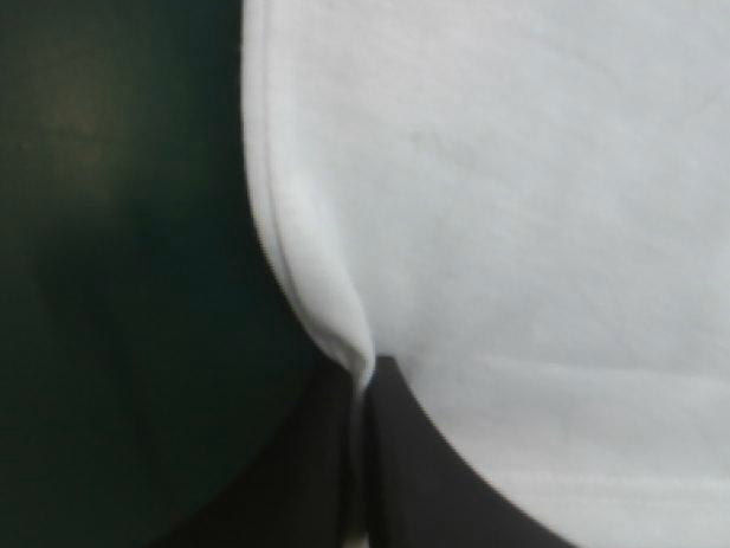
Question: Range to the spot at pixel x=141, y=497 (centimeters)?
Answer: The spot at pixel x=141, y=497 sits about 12.6 cm away.

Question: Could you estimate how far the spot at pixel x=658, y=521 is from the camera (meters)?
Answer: Maybe 0.135 m.

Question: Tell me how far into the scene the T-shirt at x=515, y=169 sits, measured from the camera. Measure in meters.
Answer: Its depth is about 0.104 m.

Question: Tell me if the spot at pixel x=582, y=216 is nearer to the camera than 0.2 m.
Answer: Yes

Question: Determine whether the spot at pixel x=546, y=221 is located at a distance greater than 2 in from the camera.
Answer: Yes

